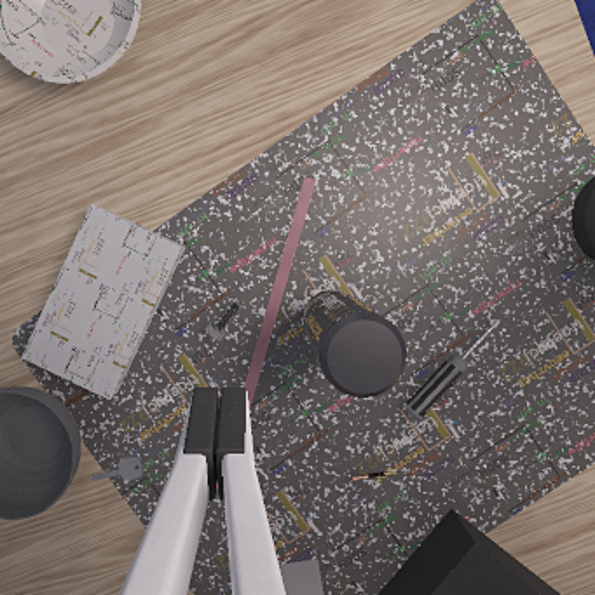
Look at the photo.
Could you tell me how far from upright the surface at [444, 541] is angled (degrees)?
0°

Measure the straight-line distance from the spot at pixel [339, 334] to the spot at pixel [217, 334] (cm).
14.6 centimeters

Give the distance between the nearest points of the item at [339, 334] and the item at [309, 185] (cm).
2.2 centimeters

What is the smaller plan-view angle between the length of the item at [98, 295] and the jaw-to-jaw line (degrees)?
64°

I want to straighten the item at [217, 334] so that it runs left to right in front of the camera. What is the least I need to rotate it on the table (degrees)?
51°

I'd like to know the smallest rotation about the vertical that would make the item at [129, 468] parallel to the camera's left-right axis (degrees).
14°

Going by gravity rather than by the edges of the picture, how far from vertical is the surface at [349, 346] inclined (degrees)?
90°

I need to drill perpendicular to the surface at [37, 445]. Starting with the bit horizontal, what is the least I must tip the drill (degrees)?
90°

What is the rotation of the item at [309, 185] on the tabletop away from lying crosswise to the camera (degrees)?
74°

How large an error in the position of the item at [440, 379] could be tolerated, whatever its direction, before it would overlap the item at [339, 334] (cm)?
7.4 centimeters

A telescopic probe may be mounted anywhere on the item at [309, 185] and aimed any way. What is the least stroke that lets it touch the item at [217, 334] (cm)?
2.3 centimeters

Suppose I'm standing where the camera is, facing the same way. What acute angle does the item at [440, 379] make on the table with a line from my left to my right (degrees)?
48°

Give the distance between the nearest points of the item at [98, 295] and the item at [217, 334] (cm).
4.7 centimeters

